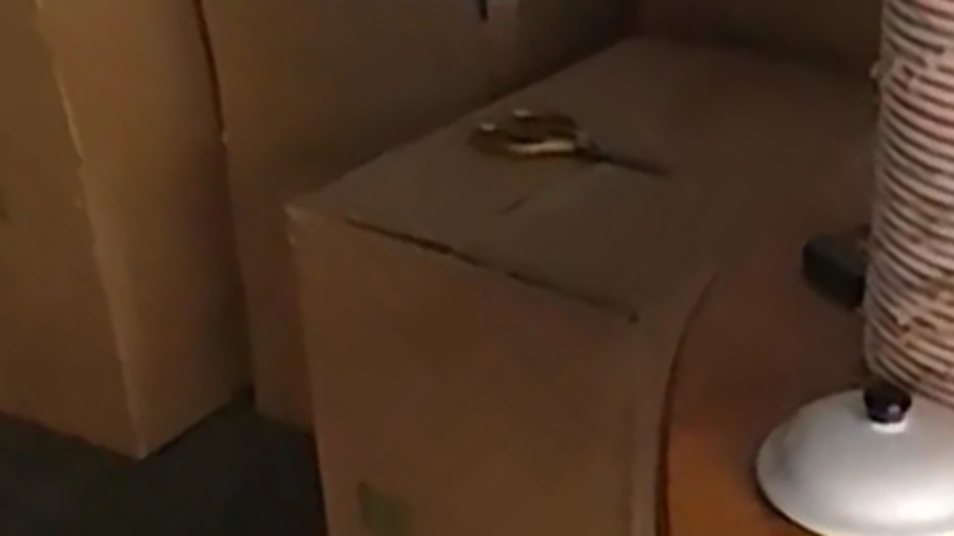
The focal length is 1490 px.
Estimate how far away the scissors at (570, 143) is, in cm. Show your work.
Edges: (475, 147), (667, 170)
Physical span across the line of sight ≈ 18.4 cm
Apparent span = √((667 − 475)² + (170 − 147)²) = 193 px
Depth = focal length × physical span ÷ apparent span = 1490 × 18.4 ÷ 193 = 142.1 cm
